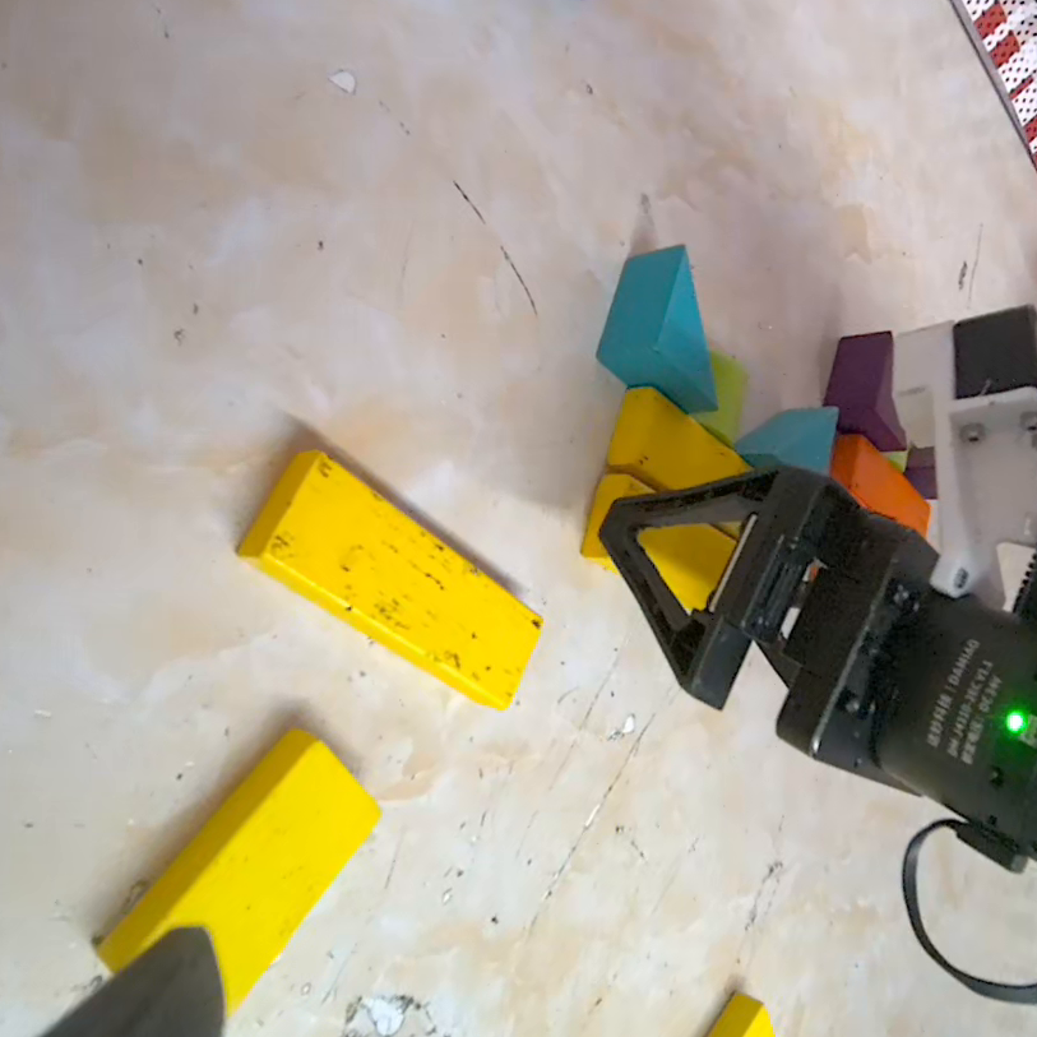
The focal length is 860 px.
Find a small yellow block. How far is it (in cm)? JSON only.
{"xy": [260, 865], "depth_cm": 20.6}
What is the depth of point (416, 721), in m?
0.257
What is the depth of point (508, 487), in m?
0.283
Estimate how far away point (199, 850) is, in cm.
20.3
